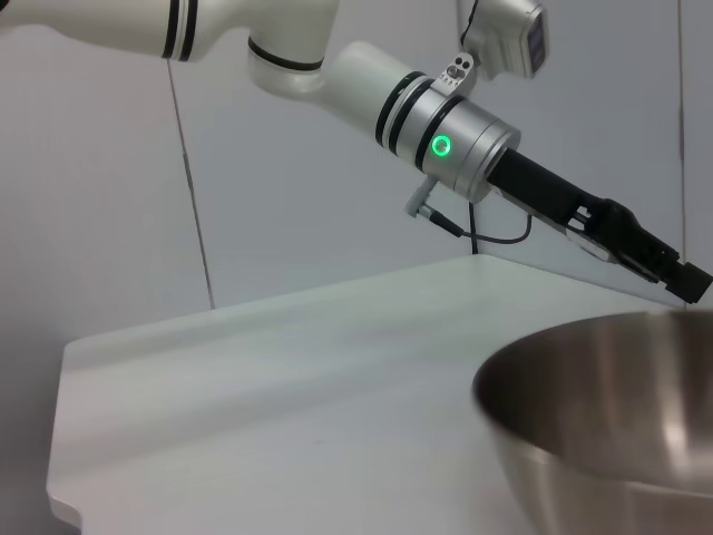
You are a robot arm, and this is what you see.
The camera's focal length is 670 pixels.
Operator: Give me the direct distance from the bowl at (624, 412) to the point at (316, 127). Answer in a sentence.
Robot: The distance from the bowl at (624, 412) to the point at (316, 127) is 60.9 centimeters.
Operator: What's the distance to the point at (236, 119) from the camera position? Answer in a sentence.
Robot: The distance from the camera to the point at (236, 119) is 86.1 centimeters.
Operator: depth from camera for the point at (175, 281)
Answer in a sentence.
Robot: The distance between the lens and the point at (175, 281) is 87.7 centimeters.
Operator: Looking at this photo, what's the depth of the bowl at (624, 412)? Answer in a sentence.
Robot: The camera's distance to the bowl at (624, 412) comes out to 40.3 centimeters.
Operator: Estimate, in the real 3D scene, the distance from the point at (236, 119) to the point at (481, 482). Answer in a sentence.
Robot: Taking depth into account, the point at (236, 119) and the point at (481, 482) are 59.0 centimeters apart.
